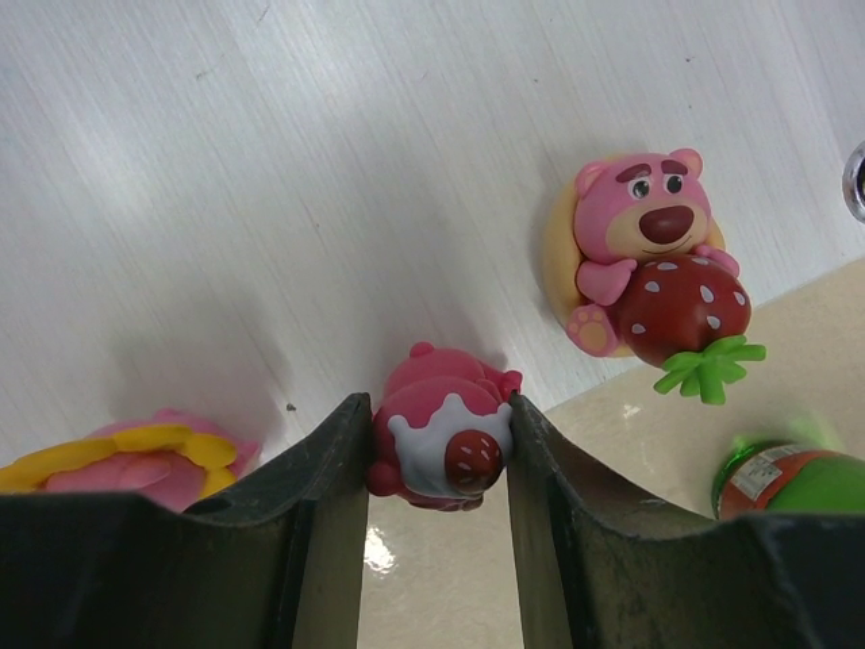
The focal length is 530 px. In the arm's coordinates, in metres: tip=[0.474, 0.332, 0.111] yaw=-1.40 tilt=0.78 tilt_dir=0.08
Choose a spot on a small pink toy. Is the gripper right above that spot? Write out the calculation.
Small pink toy: at (442, 418)
Spot straight below the gripper: (438, 396)
Offset right in the picture ≈ -0.001 m
Offset up in the picture ≈ 0.001 m
Picture right, in the arm's axes = (cos(yaw), sin(yaw)) = (cos(-1.40), sin(-1.40)) = (0.170, -0.985)
Picture up, in the arm's axes = (-sin(yaw), cos(yaw)) = (0.985, 0.170)
Move = offset right * picture right + offset up * picture up = -0.001 * (0.170, -0.985) + 0.001 * (0.985, 0.170) = (0.001, 0.001) m
Goal = tip + move = (0.474, 0.332) + (0.001, 0.001) = (0.475, 0.333) m
Length of the move = sqrt(0.001^2 + 0.001^2) = 0.001 m
Lined up (within 0.02 m)? 0.001 < 0.02, so yes
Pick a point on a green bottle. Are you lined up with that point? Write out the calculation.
Green bottle: at (771, 476)
Spot straight below the gripper: (438, 396)
Offset right in the picture ≈ 0.145 m
Offset up in the picture ≈ -0.050 m
Picture right, in the arm's axes = (cos(yaw), sin(yaw)) = (cos(-1.40), sin(-1.40)) = (0.170, -0.985)
Picture up, in the arm's axes = (-sin(yaw), cos(yaw)) = (0.985, 0.170)
Move = offset right * picture right + offset up * picture up = 0.145 * (0.170, -0.985) + (-0.050) * (0.985, 0.170) = (-0.025, -0.151) m
Goal = tip + move = (0.474, 0.332) + (-0.025, -0.151) = (0.449, 0.181) m
Length of the move = sqrt((-0.025)^2 + (-0.151)^2) = 0.153 m
Lined up (within 0.02 m)? 0.153 >= 0.02, so no
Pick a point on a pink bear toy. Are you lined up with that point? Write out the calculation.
Pink bear toy: at (644, 210)
Spot straight below the gripper: (438, 396)
Offset right in the picture ≈ 0.053 m
Offset up in the picture ≈ 0.051 m
Picture right, in the arm's axes = (cos(yaw), sin(yaw)) = (cos(-1.40), sin(-1.40)) = (0.170, -0.985)
Picture up, in the arm's axes = (-sin(yaw), cos(yaw)) = (0.985, 0.170)
Move = offset right * picture right + offset up * picture up = 0.053 * (0.170, -0.985) + 0.051 * (0.985, 0.170) = (0.059, -0.044) m
Goal = tip + move = (0.474, 0.332) + (0.059, -0.044) = (0.533, 0.288) m
Length of the move = sqrt(0.059^2 + (-0.044)^2) = 0.074 m
Lined up (within 0.02 m)? 0.074 >= 0.02, so no
